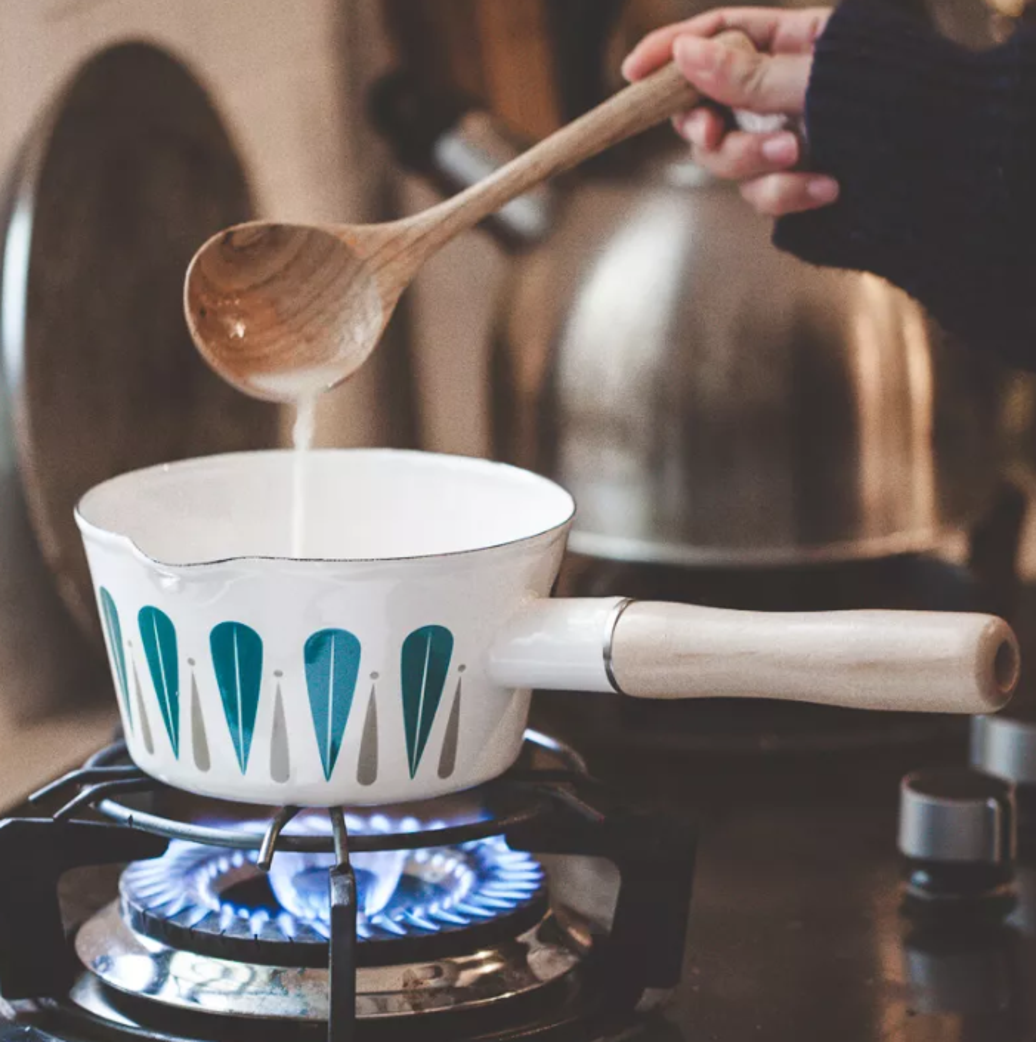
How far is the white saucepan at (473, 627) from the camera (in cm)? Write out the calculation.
Edges: (100, 627), (1012, 627)
Real size ≈ 28.8 cm
Apparent size = 1012 - 100 = 912 px
Focal length ≈ 3450 px
Distance from the camera = focal length * real size / apparent size = 3450 * 28.8 / 912 = 108.9 cm
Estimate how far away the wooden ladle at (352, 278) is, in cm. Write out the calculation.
Edges: (184, 293), (698, 100)
Real size ≈ 19.1 cm
Apparent size = sqrt((698 - 184)^2 + (293 - 100)^2) = 549 px
Distance from the camera = focal length * real size / apparent size = 3450 * 19.1 / 549 = 120.0 cm
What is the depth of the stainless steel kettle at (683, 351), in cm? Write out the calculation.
Edges: (367, 105), (996, 485)
Real size ≈ 29.9 cm
Apparent size = sqrt((996 - 367)^2 + (485 - 105)^2) = 735 px
Distance from the camera = focal length * real size / apparent size = 3450 * 29.9 / 735 = 140.3 cm
